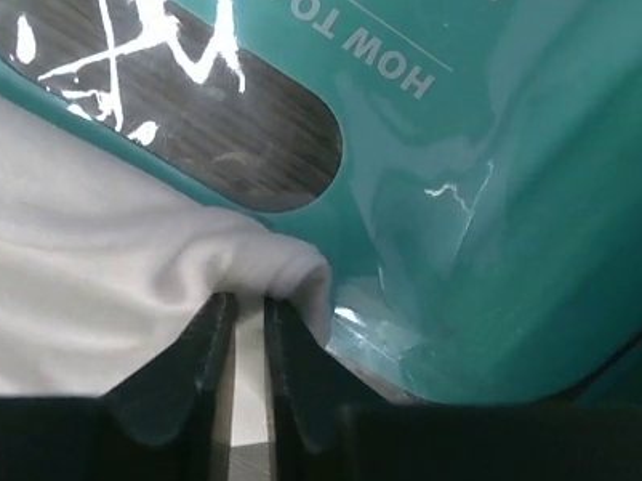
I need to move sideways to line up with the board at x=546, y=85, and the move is 6.0 cm right.
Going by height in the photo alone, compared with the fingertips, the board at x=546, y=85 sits higher.
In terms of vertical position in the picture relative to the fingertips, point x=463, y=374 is further down.
